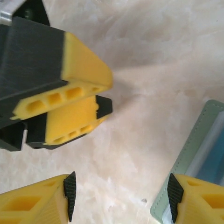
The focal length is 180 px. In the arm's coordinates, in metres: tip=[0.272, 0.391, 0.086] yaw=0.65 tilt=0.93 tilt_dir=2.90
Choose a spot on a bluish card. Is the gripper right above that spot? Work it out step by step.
Bluish card: at (223, 145)
Spot straight below the gripper: (179, 173)
Gap right in the picture ≈ 0.034 m
Gap up in the picture ≈ 0.020 m
Picture right, in the arm's axes = (cos(yaw), sin(yaw)) = (cos(0.65), sin(0.65)) = (0.796, 0.605)
Picture up, in the arm's axes = (-sin(yaw), cos(yaw)) = (-0.605, 0.796)
Move = gap right · picture right + gap up · picture up = 0.034 · (0.796, 0.605) + 0.020 · (-0.605, 0.796) = (0.015, 0.036) m
Target = tip + move = (0.272, 0.391) + (0.015, 0.036) = (0.287, 0.427) m
Distance to move = √(0.015² + 0.036²) = 0.039 m
Lined up (within 0.02 m)? 0.039 ≥ 0.02, so no
